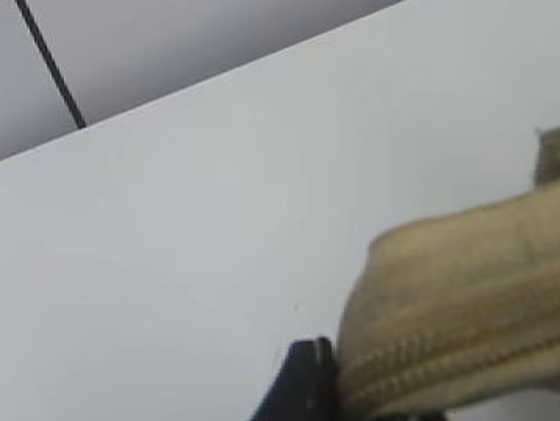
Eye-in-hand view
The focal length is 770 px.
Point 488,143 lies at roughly 40 cm from the camera.
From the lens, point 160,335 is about 35 cm away.
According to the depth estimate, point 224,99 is 47 cm from the camera.
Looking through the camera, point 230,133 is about 44 cm away.
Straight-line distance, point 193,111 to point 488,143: 18 cm.
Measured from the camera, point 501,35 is 46 cm away.
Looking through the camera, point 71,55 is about 46 cm away.
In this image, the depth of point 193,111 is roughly 46 cm.
